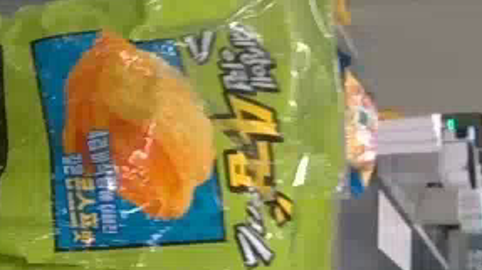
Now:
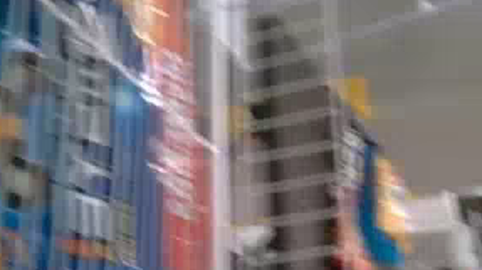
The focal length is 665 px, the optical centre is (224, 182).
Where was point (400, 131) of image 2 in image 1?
[383, 41]
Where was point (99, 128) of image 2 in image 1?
out of view
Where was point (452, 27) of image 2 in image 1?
out of view
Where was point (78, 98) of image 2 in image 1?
out of view
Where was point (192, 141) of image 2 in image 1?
out of view
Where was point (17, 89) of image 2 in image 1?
out of view
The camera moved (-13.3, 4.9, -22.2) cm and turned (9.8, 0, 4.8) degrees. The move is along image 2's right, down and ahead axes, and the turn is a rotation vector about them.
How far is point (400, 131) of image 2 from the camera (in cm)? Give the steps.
Same point in image 1: (383, 41)
Lens distortion: small
With the camera's turn undone = (383, 41) rotated by (-9.8, 0, -4.8) degrees = (372, 144)
Shift in x = 372 − 400 = -28 px
Pixels from centre = 372 − 224 = 148 px
Depth = (focal length × move right − pixels from centre × move ahead) ÷ shift = (665 × (-13.3) − 148 × (-22.2)) ÷ (-28) = (-8844.5 − (-3285.6)) ÷ (-28) = -5558.9 ÷ (-28) = 198.5 cm
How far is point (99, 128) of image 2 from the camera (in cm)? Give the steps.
Same point in image 1: out of view, so can't triangulate
Depth by eye ≈ 44.6 cm
